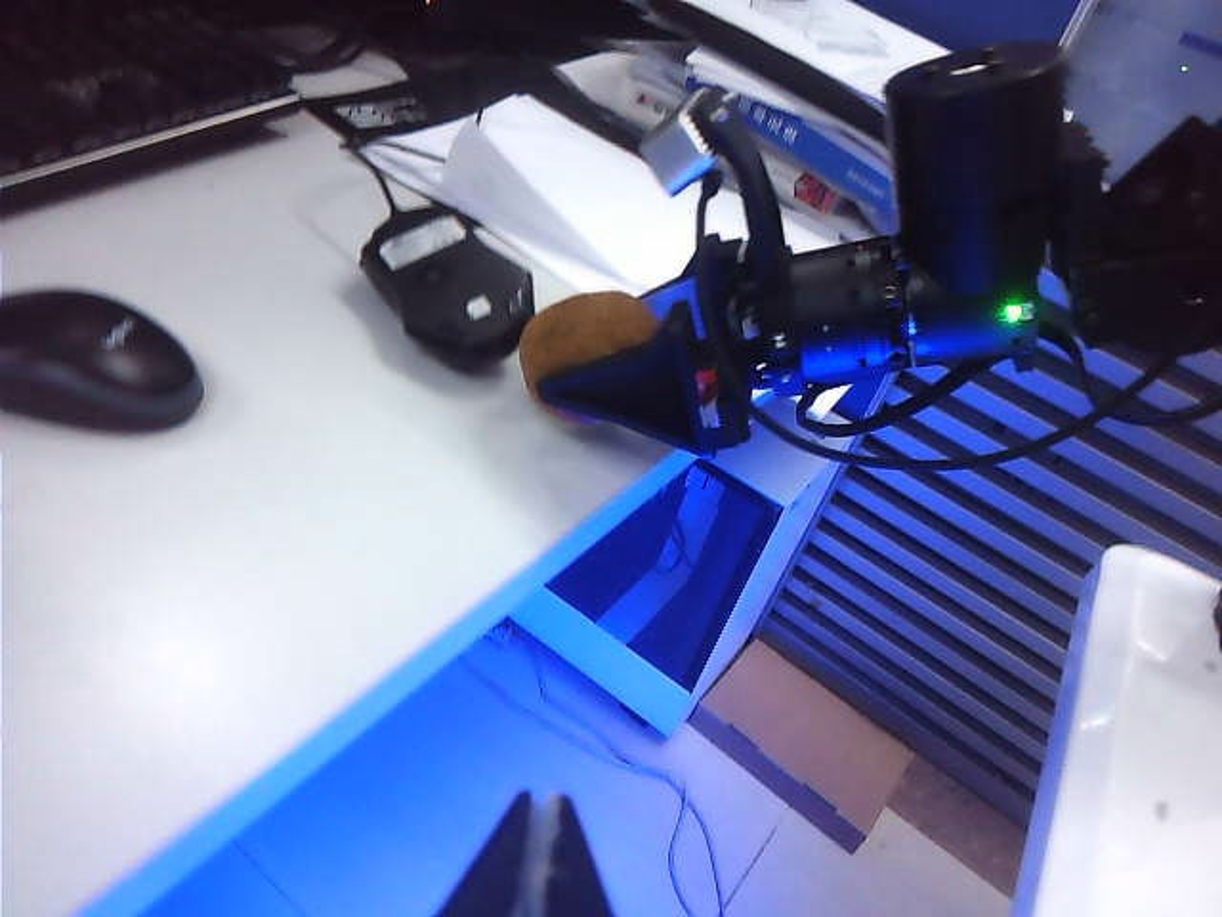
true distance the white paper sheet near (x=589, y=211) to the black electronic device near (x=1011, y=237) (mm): 363
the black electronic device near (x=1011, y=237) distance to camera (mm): 330
